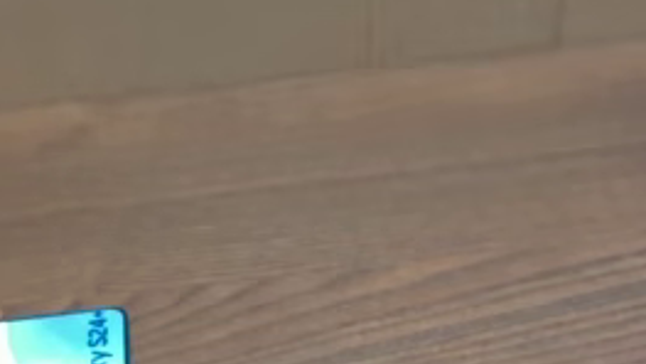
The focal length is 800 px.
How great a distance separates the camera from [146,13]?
0.582m

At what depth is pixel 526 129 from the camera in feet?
1.772

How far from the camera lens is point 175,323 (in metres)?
0.373

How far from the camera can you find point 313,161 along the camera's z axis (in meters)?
0.507

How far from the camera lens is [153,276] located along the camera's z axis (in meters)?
0.404

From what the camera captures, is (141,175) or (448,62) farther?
(448,62)

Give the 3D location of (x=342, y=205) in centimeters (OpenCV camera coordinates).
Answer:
(0.9, 1.3, 46.2)

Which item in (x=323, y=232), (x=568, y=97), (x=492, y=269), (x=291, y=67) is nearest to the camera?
(x=492, y=269)

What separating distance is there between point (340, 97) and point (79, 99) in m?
0.199

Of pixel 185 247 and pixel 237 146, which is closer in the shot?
pixel 185 247

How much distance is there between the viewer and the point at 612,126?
0.540m

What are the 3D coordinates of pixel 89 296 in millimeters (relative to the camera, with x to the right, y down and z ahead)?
(-118, 58, 390)

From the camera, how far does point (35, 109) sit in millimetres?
594

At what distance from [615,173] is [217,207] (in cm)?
22.7

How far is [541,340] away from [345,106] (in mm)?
256

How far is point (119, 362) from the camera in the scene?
13.21 inches

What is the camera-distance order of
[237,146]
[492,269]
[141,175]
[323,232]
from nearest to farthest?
[492,269] < [323,232] < [141,175] < [237,146]

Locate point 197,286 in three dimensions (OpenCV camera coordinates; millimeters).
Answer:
(-64, 53, 398)

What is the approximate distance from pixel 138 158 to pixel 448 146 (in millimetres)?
198

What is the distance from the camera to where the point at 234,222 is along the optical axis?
448 mm

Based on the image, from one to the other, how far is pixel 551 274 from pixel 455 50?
11.18 inches

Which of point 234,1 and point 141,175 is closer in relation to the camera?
point 141,175

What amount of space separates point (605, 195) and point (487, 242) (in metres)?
0.081
